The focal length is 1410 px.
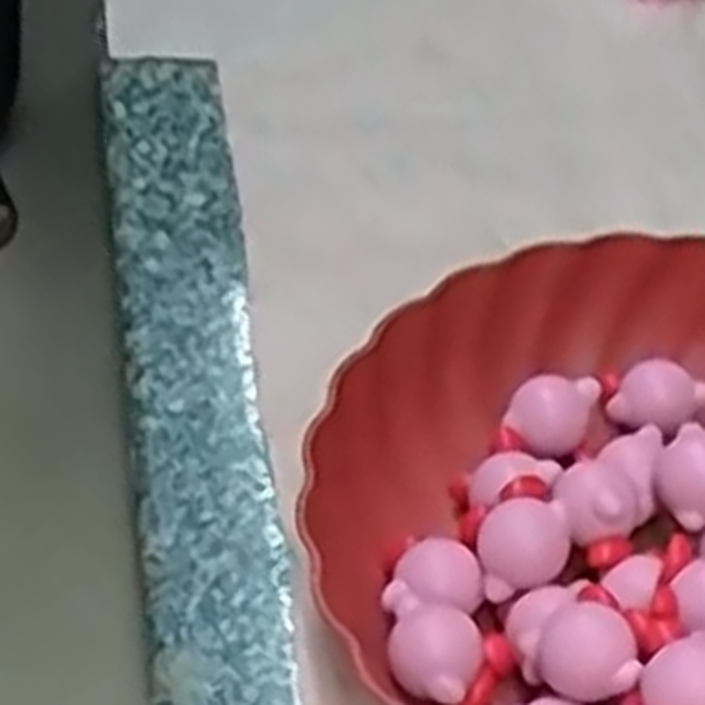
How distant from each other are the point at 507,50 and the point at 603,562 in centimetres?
34.8

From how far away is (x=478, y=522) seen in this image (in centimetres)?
45.6

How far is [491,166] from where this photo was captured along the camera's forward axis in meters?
0.664

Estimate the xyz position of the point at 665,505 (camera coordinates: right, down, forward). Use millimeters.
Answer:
(104, 50, 459)

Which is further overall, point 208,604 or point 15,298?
point 15,298

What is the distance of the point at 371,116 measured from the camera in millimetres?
693

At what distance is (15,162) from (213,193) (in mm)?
1482

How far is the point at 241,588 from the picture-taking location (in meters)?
0.482

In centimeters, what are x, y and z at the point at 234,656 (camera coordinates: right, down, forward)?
(-3.9, 10.0, 46.1)

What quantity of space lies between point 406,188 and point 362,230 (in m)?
0.043

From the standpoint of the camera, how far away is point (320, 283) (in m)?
0.597

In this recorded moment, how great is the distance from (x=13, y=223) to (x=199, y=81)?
132.2 cm

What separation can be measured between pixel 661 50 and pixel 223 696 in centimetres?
41.8

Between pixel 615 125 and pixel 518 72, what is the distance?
0.064 meters

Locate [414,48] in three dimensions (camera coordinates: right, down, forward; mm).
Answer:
(32, -150, 725)

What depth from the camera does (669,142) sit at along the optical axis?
658 millimetres

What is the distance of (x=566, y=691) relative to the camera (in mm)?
407

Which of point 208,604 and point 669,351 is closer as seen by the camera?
point 208,604

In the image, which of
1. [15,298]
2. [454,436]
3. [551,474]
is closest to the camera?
[551,474]

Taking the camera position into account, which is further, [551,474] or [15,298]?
[15,298]

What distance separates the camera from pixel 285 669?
45.8cm

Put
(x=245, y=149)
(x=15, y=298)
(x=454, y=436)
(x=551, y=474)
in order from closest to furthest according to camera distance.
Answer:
1. (x=551, y=474)
2. (x=454, y=436)
3. (x=245, y=149)
4. (x=15, y=298)

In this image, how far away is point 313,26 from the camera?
0.741 metres
